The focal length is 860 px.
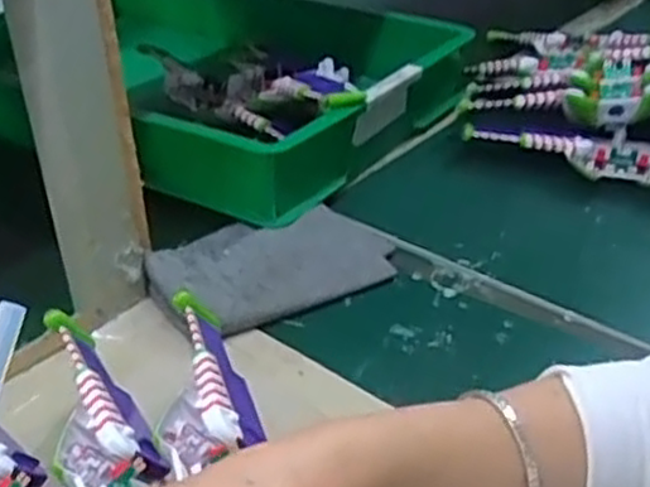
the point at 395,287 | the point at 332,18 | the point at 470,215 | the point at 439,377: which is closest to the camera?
the point at 439,377

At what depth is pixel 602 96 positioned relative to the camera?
0.821 metres

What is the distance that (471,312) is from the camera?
64.5cm

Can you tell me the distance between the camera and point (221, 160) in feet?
2.303

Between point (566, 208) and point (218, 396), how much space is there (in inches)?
16.85

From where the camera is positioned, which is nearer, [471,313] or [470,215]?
[471,313]

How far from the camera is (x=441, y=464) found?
0.302m

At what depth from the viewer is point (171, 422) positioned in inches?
17.14

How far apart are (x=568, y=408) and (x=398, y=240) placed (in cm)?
38.9

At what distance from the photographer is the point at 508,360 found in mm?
601

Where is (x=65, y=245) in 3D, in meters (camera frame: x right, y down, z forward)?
(-0.185, 0.001, 0.604)

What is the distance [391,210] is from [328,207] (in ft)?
0.184

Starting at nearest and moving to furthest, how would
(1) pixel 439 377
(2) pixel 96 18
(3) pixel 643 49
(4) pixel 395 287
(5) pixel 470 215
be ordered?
(2) pixel 96 18 < (1) pixel 439 377 < (4) pixel 395 287 < (5) pixel 470 215 < (3) pixel 643 49

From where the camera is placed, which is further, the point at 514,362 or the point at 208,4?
the point at 208,4

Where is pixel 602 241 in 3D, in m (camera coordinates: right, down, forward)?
(0.232, -0.001, 0.724)

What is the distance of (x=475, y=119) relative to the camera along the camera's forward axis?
84.8 cm

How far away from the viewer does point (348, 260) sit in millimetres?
684

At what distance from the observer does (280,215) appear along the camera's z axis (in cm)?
71.5

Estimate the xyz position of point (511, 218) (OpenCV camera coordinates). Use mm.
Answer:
(162, -21, 750)

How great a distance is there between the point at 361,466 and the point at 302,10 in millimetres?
814

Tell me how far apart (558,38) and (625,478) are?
78.3 cm

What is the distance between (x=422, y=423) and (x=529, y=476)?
0.045m

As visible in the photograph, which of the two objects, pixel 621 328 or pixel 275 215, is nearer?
pixel 621 328
